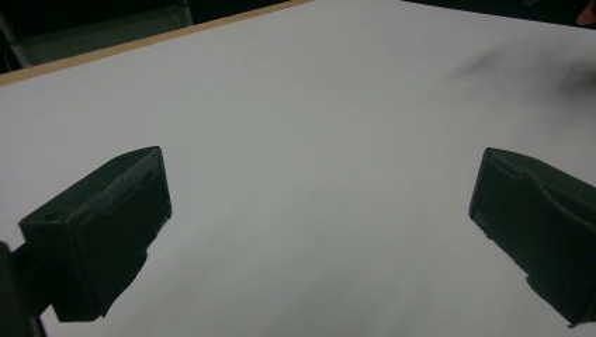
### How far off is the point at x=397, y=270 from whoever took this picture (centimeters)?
14

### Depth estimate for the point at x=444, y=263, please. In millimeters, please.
143

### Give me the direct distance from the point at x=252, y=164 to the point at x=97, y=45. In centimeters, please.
165

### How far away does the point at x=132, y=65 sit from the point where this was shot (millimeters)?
333

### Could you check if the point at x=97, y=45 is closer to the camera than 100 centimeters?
No.

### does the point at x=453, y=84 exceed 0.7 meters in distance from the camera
No.

